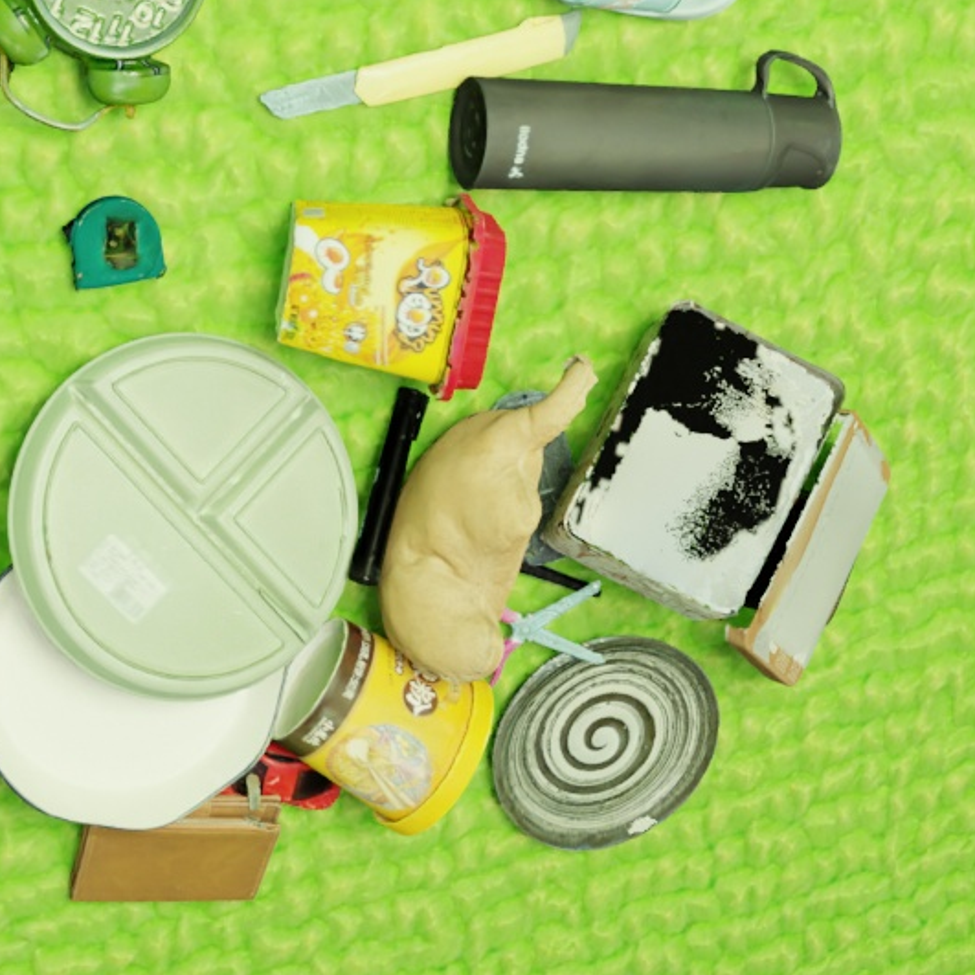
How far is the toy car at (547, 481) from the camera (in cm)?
113.3
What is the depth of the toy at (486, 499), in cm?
106.4
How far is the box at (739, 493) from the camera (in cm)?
111.7
